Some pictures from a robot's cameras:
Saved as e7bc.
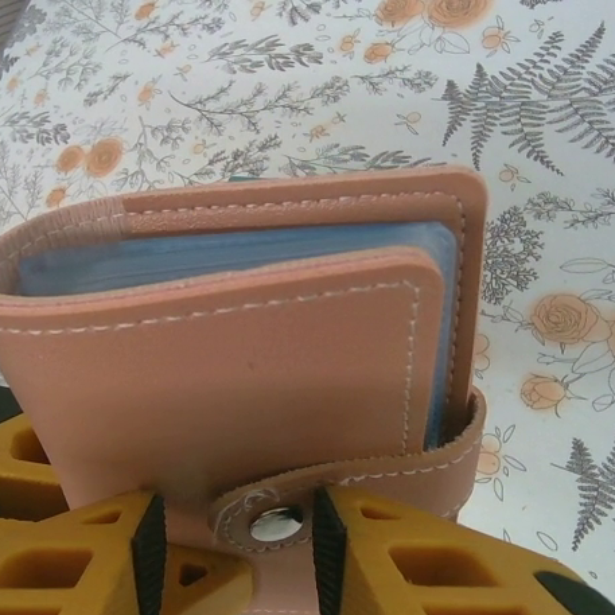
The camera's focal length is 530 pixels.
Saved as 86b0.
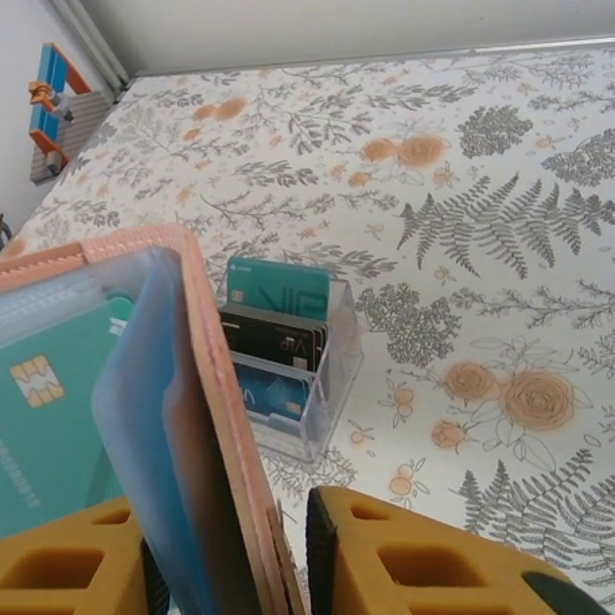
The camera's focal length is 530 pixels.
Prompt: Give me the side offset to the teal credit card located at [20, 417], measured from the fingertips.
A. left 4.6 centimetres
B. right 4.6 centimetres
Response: A

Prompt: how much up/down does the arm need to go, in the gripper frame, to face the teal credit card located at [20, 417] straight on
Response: Up 0.5 centimetres

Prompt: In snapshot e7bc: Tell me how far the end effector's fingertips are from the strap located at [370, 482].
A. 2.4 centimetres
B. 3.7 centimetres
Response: A

